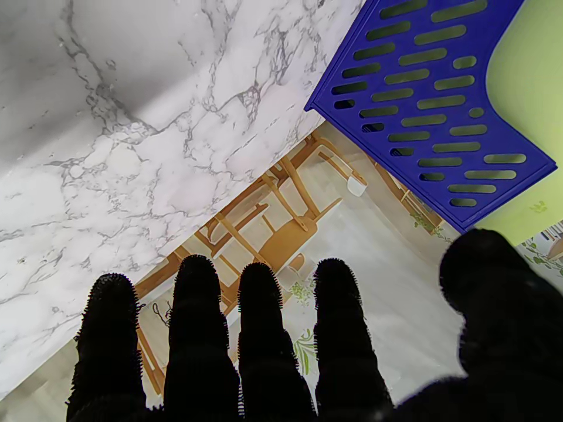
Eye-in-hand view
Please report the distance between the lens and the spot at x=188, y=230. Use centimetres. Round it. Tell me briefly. Depth: 44 cm.
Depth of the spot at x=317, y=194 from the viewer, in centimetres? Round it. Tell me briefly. It's 70 cm away.
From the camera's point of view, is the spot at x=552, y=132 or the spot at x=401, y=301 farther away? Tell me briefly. It would be the spot at x=401, y=301.
